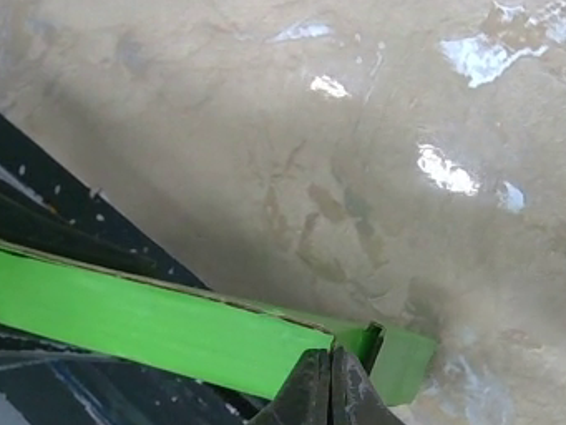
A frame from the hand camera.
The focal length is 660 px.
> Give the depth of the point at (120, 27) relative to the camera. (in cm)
30.8
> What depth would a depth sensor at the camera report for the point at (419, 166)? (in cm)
23.3
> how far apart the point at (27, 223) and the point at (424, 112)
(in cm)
13.6
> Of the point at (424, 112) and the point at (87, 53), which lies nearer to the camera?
point at (424, 112)
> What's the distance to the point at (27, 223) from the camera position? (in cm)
21.2
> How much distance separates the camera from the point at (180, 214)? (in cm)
30.2
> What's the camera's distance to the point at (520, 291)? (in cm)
21.6
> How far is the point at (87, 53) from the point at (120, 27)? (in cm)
2.5
